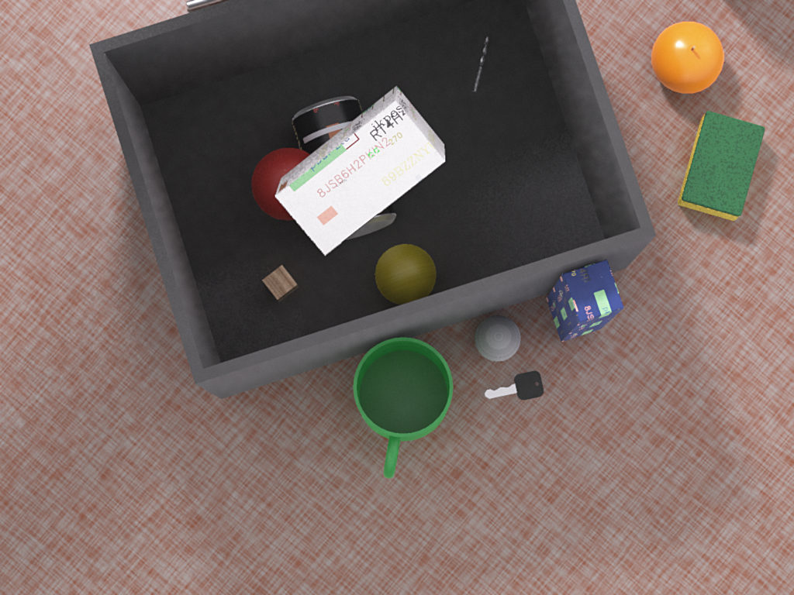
the block @ (280, 283) camera distance: 1.76 metres.
camera depth of the sponge @ (721, 166): 1.76 metres.
the spot at (322, 282) camera distance: 1.78 metres.
the box @ (360, 170) camera range: 1.61 metres.
distance between the block @ (280, 283) and the sponge @ (721, 166): 0.43 metres.
the spot at (105, 513) distance from lens: 1.76 metres.
the ball @ (405, 273) range from camera: 1.72 metres.
